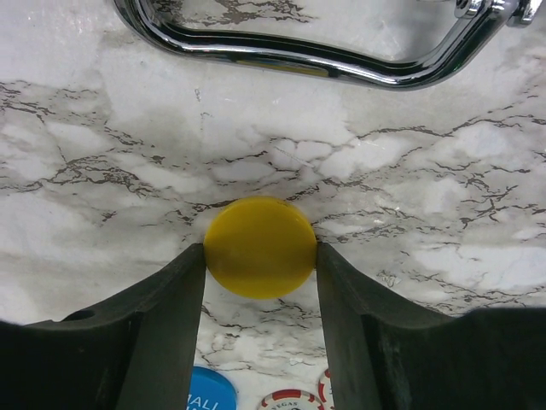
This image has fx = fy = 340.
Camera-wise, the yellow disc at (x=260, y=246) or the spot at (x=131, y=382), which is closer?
The spot at (x=131, y=382).
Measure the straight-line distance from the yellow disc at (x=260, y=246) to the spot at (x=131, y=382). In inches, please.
3.1 in.
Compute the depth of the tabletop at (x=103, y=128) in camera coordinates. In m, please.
0.131 m.
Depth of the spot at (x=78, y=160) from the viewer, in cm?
13.6 cm.
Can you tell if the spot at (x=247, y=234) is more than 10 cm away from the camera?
Yes.
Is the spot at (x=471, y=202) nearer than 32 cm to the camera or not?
Yes.
